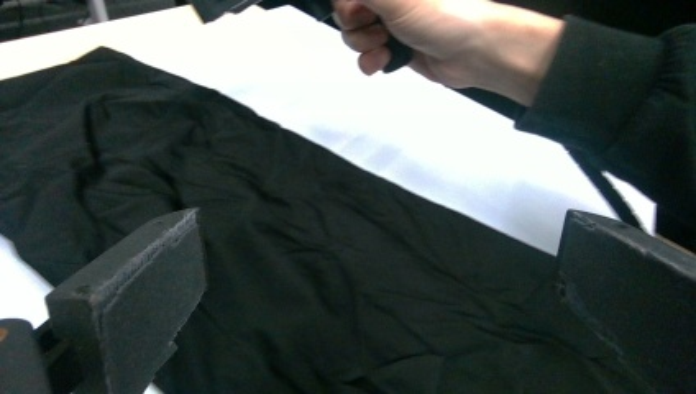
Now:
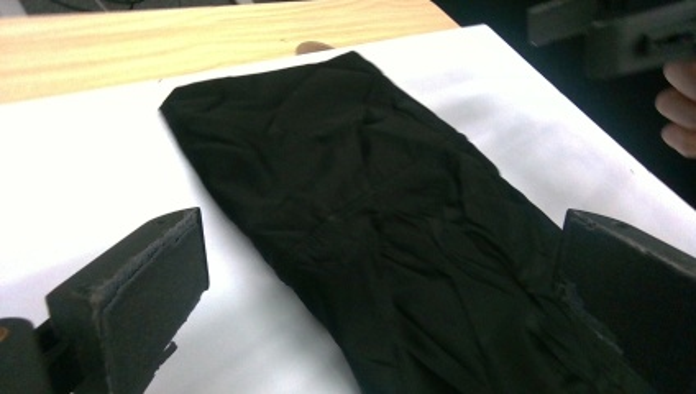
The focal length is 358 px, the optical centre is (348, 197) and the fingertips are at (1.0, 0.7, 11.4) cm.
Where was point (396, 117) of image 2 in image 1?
[149, 90]
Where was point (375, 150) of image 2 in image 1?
[115, 118]
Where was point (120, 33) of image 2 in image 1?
out of view
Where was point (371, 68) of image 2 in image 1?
[122, 56]
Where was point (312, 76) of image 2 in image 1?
[60, 74]
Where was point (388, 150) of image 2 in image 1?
[128, 117]
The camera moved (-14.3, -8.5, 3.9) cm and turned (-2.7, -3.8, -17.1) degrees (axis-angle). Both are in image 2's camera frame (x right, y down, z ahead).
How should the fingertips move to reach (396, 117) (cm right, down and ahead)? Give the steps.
Same point in image 1: (149, 90)
Lens distortion: small
With the camera's turn undone = (149, 90) rotated by (2.7, 3.8, 17.1) degrees = (217, 25)
Parallax in x = 217 - 396 = -179 px
Pixels from centre = 217 - 348 = -131 px
Depth = (focal length × move right - pixels from centre × move ahead) / parallax = (358 × (-14.3) - (-131) × 3.9) / (-179) = (-5119.4 - (-510.9)) / (-179) = -4608.5 / (-179) = 25.7 cm
Right of the camera = (x - centre x) × depth / focal length = (396 - 348) × 25.7 / 358 = 3.4 cm
Down from the camera = (y - centre y) × depth / focal length = (117 - 197) × 25.7 / 358 = -5.7 cm
From the fingertips = (right, down, depth) - fingertips = (3.4, -5.7, 25.7) - (1.0, 0.7, 11.4) = (2.4, -6.4, 14.3) cm
If I closed now, would that point be between the fingertips? no
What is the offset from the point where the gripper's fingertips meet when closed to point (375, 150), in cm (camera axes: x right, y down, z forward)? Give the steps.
Same point in image 1: (115, 118)
Lens distortion: small
With the camera's turn undone = (115, 118) rotated by (2.7, 3.8, 17.1) degrees = (179, 43)
Parallax in x = 179 - 375 = -196 px
Pixels from centre = 179 - 348 = -169 px
Depth = (focal length × move right - pixels from centre × move ahead) / parallax = (358 × (-14.3) - (-169) × 3.9) / (-196) = (-5119.4 - (-659.1)) / (-196) = -4460.3 / (-196) = 22.8 cm
Right of the camera = (x - centre x) × depth / focal length = (375 - 348) × 22.8 / 358 = 1.7 cm
Down from the camera = (y - centre y) × depth / focal length = (150 - 197) × 22.8 / 358 = -3.0 cm
From the fingertips = (right, down, depth) - fingertips = (1.7, -3.0, 22.8) - (1.0, 0.7, 11.4) = (0.7, -3.7, 11.4) cm
If I closed now, would that point be between the fingertips? no
